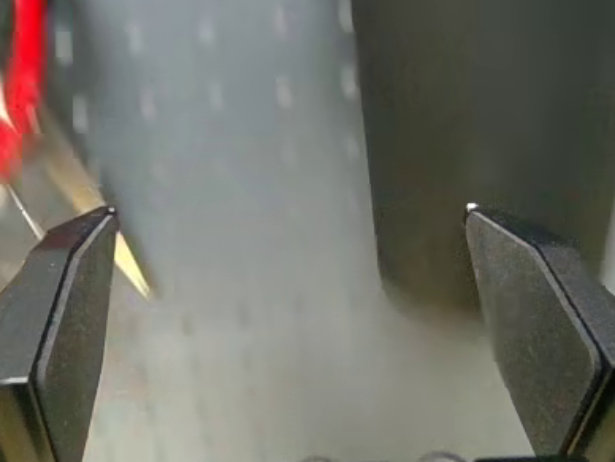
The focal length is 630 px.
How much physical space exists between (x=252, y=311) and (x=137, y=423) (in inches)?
2.70

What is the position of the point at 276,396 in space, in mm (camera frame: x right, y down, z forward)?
(-14, 73, 279)

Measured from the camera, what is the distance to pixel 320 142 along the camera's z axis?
226 mm

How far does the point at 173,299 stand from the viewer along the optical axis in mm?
248

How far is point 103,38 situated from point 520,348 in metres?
0.16

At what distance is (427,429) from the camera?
305 millimetres

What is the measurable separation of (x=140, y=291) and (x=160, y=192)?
4.3cm

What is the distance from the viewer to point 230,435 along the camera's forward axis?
277mm

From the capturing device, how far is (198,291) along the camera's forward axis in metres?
0.25

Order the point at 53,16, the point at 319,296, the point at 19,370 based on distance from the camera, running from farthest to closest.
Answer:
the point at 319,296, the point at 53,16, the point at 19,370

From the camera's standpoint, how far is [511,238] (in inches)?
4.59

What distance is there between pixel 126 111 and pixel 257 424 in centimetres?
15.0

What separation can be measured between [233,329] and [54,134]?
10.7cm

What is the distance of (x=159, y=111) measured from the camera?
21.1 centimetres

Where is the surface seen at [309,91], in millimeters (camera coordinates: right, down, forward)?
(1, -48, 216)

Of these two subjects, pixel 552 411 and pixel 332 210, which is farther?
pixel 332 210

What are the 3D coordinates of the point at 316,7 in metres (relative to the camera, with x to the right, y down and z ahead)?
(0.003, -0.073, 0.204)

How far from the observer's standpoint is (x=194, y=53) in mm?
204

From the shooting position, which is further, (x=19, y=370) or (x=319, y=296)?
(x=319, y=296)

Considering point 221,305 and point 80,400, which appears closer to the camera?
point 80,400

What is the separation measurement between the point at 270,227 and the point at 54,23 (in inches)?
4.09

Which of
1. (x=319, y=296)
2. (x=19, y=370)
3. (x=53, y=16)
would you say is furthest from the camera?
(x=319, y=296)

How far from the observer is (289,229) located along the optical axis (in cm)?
24.2
